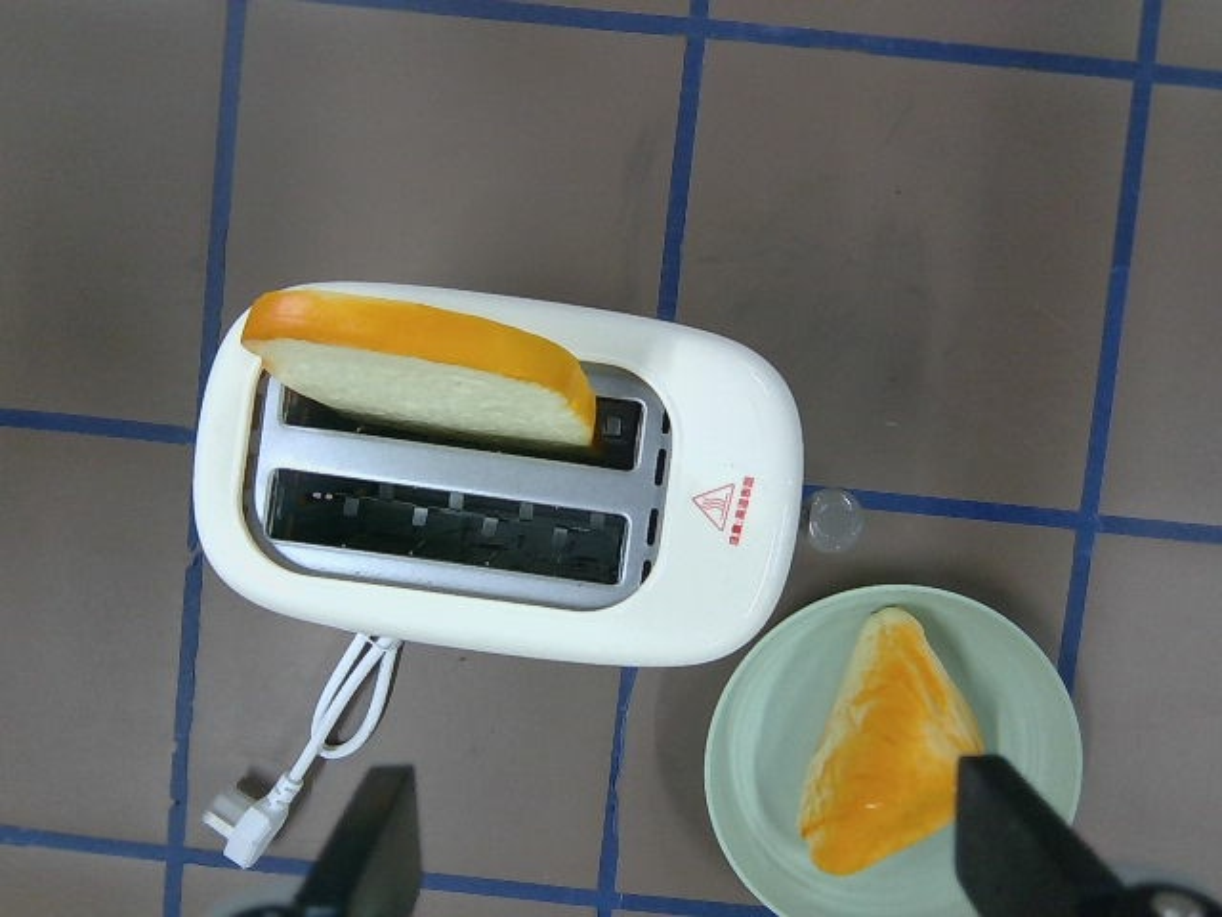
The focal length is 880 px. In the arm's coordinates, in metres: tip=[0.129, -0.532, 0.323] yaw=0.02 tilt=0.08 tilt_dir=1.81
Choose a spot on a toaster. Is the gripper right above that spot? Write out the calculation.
Toaster: pixel (497, 478)
Where the gripper would land: (659, 616)
Error right in the image ≈ -0.058 m
Error up in the image ≈ 0.050 m
Image right, in the arm's axes = (cos(yaw), sin(yaw)) = (cos(0.02), sin(0.02)) = (1.000, 0.020)
Image up, in the arm's axes = (-sin(yaw), cos(yaw)) = (-0.020, 1.000)
Move = error right × image right + error up × image up = -0.058 × (1.000, 0.020) + 0.050 × (-0.020, 1.000) = (-0.059, 0.049) m
Target = tip + move = (0.129, -0.532) + (-0.059, 0.049) = (0.070, -0.483) m
Length of the move = √((-0.059)² + 0.049²) = 0.077 m
Lined up (within 0.02 m)? 0.077 ≥ 0.02, so no
